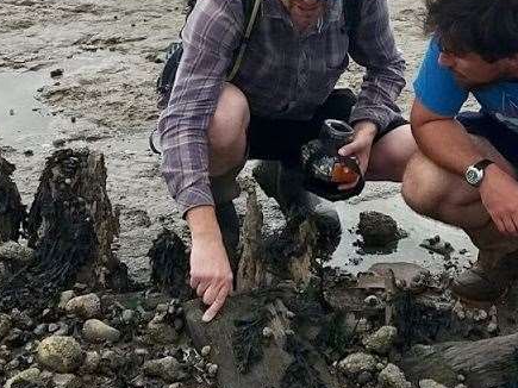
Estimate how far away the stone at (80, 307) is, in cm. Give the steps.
Edge pixels: (64, 310), (101, 302)
Actual span ≈ 13.7 cm
Apparent span = √((101 - 64)² + (310 - 302)²) = 38 px
Focal length ≈ 1170 px
Depth = focal length · actual span / apparent span = 1170 · 13.7 / 38 = 421.8 cm
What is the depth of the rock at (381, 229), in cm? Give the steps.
Edge pixels: (355, 233), (405, 233)
Actual span ≈ 22.1 cm
Apparent span = 405 - 355 = 50 px
Depth = focal length · actual span / apparent span = 1170 · 22.1 / 50 = 517.1 cm
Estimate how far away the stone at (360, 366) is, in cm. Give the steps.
Edge pixels: (337, 368), (377, 360)
Actual span ≈ 14.2 cm
Apparent span = √((377 - 337)² + (368 - 360)²) = 41 px
Depth = focal length · actual span / apparent span = 1170 · 14.2 / 41 = 405.2 cm
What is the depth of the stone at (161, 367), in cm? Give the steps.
Edge pixels: (143, 372), (184, 365)
Actual span ≈ 14.2 cm
Apparent span = √((184 - 143)² + (372 - 365)²) = 42 px
Depth = focal length · actual span / apparent span = 1170 · 14.2 / 42 = 395.6 cm
